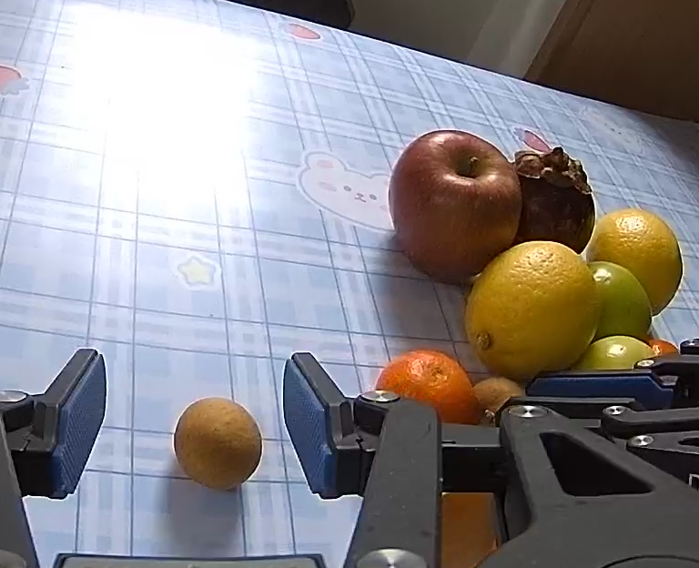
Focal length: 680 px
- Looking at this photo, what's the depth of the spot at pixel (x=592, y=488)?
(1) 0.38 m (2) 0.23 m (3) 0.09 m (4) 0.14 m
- 3
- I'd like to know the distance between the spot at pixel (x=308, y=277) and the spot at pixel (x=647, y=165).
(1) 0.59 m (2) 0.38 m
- 2
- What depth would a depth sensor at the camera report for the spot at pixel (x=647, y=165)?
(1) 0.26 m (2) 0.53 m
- 2
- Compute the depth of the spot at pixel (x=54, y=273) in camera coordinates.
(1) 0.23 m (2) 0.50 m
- 1
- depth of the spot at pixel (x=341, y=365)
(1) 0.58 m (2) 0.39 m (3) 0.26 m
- 3
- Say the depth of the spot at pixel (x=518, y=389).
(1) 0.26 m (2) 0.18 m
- 1
